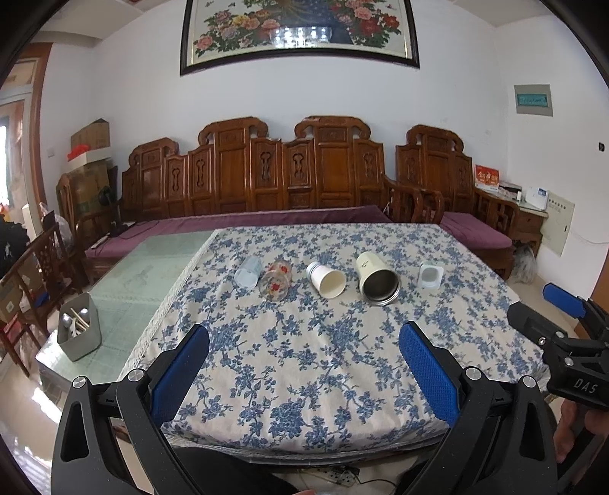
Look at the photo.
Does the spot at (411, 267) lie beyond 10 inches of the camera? Yes.
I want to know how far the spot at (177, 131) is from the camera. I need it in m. I'd estimate 1.412 meters.
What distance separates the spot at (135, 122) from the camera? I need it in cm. That's 133.3 centimeters.
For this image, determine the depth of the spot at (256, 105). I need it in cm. Its depth is about 136.9 centimeters.
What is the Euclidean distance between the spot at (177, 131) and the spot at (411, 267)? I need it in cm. 180.5 centimeters
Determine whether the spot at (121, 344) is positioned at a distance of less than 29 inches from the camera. Yes.
